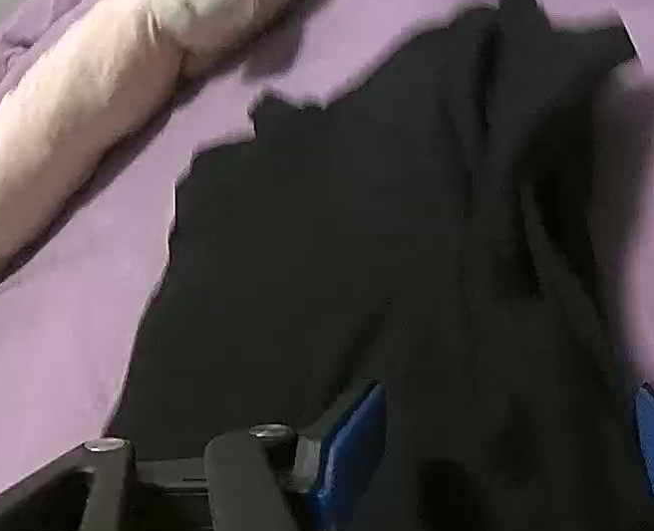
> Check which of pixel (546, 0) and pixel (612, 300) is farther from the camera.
pixel (546, 0)
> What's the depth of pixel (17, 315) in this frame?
65.9 centimeters
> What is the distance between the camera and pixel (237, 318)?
24.2 centimeters
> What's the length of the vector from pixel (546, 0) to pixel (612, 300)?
17.4 centimeters
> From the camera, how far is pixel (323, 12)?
52.5 centimeters
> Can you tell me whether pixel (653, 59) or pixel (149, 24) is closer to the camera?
pixel (653, 59)
